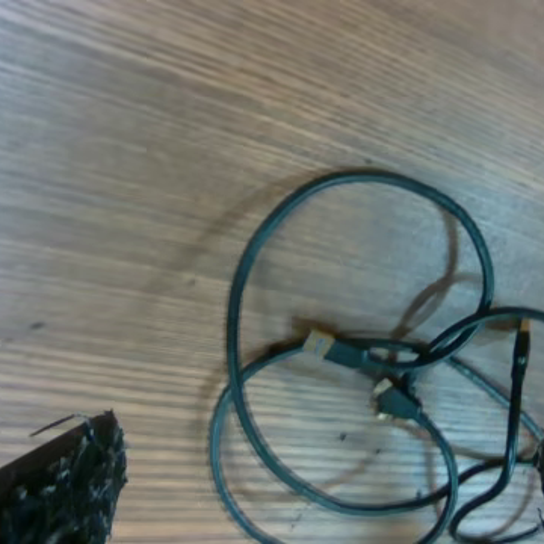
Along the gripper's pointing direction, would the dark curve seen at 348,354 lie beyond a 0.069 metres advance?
yes

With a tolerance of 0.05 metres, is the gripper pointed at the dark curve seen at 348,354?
no

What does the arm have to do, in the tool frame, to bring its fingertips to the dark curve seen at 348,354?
right: 0.004 metres, down: 0.070 metres, forward: 0.129 metres

